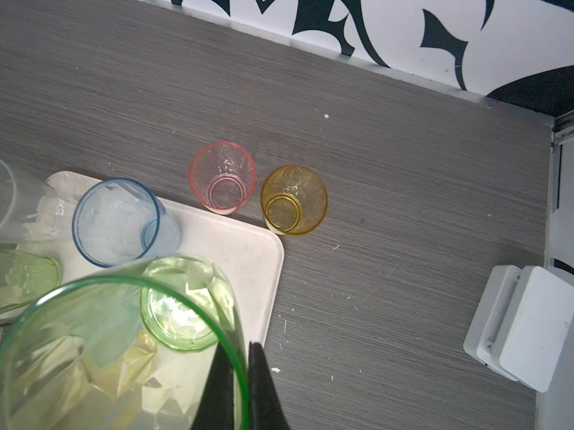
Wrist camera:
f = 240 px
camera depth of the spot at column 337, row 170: 41cm
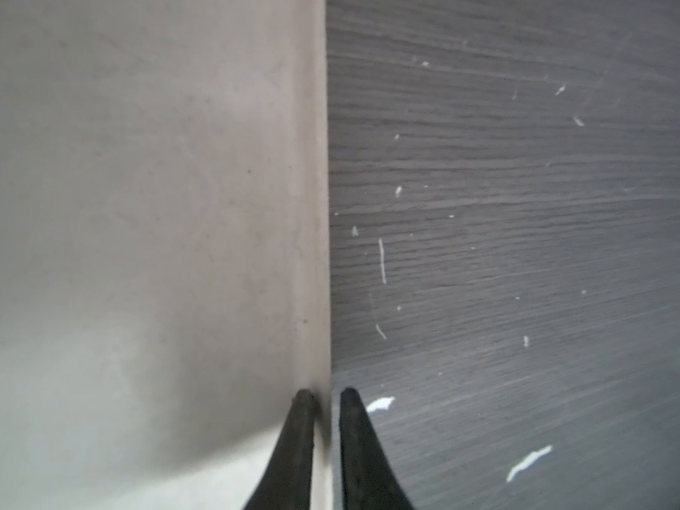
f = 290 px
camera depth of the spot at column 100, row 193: 7cm
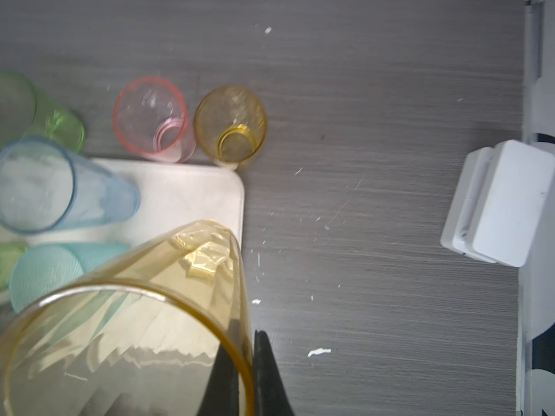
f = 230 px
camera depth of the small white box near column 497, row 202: 32cm
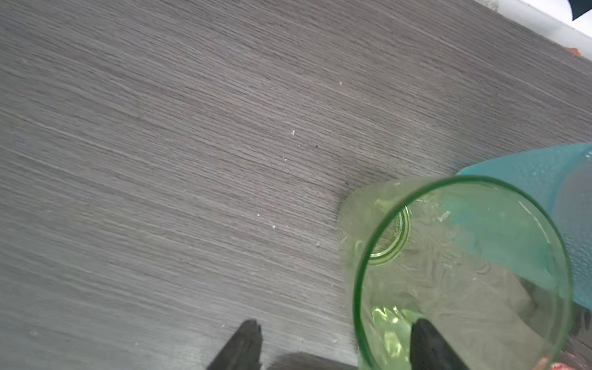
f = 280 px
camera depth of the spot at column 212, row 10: 22cm
